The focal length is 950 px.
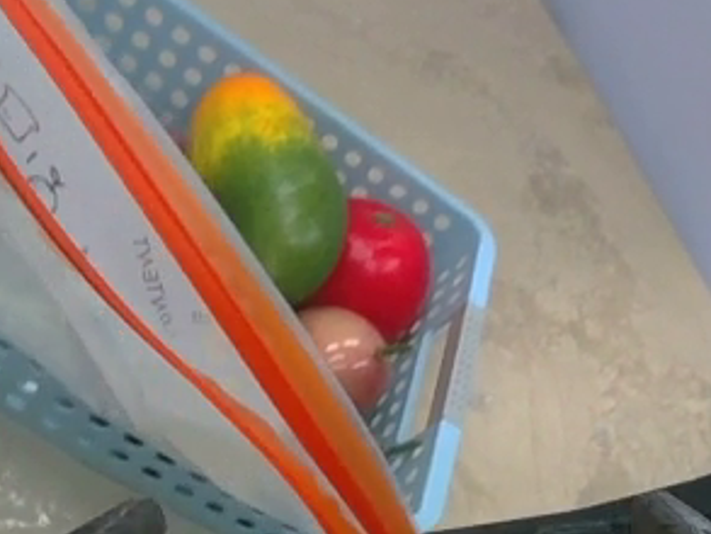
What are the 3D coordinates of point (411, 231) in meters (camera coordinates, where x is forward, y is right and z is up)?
(0.489, 0.029, 0.017)

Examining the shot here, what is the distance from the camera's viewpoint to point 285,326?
0.182 m

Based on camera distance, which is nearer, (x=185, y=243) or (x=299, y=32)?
(x=185, y=243)

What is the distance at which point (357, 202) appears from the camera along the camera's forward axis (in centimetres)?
48.9

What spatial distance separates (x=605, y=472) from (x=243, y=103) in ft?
1.065

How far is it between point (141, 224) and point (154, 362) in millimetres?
29

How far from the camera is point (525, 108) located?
80.4 cm

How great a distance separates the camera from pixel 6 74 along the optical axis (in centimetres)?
16.6

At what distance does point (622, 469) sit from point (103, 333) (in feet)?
1.589

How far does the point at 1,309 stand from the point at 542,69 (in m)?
0.640

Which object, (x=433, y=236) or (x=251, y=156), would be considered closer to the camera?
(x=251, y=156)

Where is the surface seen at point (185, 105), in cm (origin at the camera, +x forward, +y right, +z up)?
(50.7, -8.6, 8.2)

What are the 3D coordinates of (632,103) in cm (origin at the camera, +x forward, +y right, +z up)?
(92.3, 27.2, 16.0)

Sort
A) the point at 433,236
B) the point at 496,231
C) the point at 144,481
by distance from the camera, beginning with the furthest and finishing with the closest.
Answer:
the point at 496,231, the point at 433,236, the point at 144,481

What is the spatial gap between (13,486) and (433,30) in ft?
1.797

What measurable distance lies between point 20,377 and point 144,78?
201 millimetres

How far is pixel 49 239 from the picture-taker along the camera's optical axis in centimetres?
17.8

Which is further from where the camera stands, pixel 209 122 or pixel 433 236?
pixel 433 236

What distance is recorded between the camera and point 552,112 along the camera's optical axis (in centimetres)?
82.8

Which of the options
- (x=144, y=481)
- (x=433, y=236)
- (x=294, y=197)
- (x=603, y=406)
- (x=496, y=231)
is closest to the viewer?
(x=144, y=481)

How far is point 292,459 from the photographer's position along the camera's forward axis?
18.8 centimetres

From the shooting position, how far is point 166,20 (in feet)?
1.581

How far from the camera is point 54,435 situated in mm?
378
